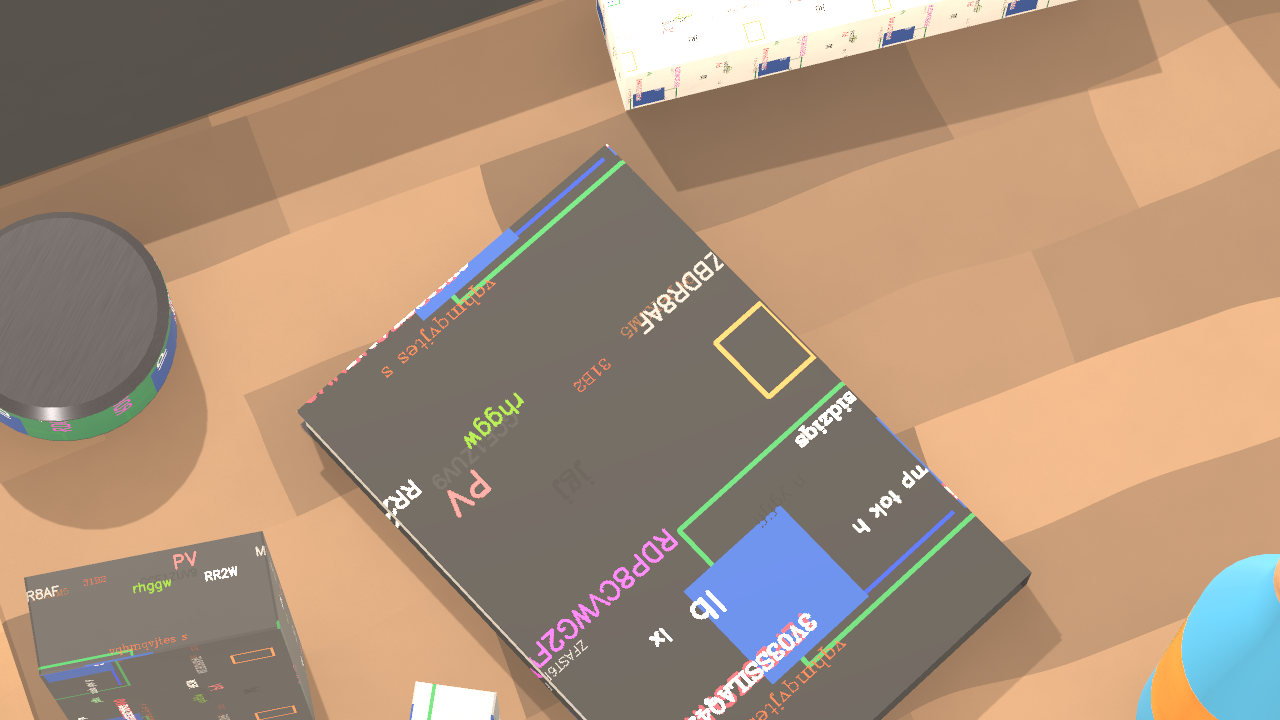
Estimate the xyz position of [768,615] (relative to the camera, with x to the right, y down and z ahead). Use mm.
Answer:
(49, 97, 1375)

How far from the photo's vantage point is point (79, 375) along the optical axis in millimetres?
1385

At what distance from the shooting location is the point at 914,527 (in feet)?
4.548

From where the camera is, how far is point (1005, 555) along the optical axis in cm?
138.3

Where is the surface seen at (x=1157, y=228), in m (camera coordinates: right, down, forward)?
(0.206, -0.052, 1.445)

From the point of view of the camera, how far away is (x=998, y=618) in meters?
1.395

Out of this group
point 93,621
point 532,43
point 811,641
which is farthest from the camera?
point 532,43

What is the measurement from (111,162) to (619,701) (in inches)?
11.90

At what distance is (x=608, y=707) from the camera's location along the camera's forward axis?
1.364 m

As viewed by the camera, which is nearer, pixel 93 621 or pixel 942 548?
pixel 93 621

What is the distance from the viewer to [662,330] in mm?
1410

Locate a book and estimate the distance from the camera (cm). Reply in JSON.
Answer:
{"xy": [657, 477], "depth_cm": 139.2}

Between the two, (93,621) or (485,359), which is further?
(485,359)

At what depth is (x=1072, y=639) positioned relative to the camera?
1393mm

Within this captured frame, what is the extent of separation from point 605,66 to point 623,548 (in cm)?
20.7

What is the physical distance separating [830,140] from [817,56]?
0.112 ft

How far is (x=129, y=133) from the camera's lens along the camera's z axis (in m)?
1.775

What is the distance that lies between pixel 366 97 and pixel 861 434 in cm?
24.5
